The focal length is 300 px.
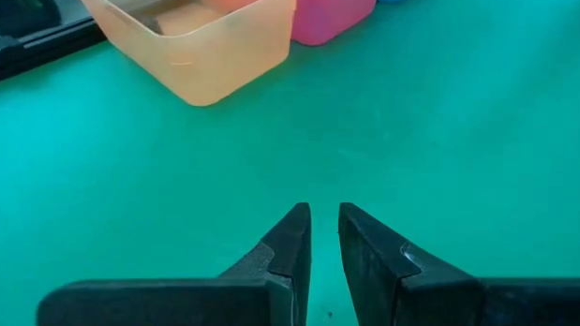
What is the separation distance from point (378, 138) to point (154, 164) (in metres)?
0.19

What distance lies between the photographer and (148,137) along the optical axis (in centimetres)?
26.6

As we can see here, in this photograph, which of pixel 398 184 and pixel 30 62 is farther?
pixel 30 62

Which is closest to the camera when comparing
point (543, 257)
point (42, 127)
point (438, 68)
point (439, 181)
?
point (543, 257)

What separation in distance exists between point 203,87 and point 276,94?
6.8 centimetres

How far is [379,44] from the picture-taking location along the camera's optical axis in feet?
1.13

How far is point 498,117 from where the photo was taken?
0.27m

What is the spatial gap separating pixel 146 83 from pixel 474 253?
32.3cm

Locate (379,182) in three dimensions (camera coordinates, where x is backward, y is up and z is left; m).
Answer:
(-0.226, -0.014, -0.067)

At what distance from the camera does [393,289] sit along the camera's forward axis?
60mm

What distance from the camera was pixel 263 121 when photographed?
0.27 meters

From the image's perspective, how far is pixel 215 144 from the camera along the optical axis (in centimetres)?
25.6

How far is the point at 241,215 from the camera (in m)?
0.21

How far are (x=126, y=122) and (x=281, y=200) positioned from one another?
0.551 feet

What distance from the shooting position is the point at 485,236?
0.20m

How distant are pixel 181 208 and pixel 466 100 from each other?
0.887ft

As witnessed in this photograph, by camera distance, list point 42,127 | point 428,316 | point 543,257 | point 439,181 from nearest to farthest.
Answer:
point 428,316 → point 543,257 → point 439,181 → point 42,127

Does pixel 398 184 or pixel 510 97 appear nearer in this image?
pixel 398 184

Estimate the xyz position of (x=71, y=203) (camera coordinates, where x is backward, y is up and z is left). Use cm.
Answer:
(-22.7, -3.0, 16.2)

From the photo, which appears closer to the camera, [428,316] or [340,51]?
[428,316]

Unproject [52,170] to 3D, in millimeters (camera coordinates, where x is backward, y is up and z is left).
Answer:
(-247, -6, 192)

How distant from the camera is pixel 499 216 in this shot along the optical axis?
0.20m

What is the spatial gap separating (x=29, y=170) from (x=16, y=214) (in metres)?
0.04
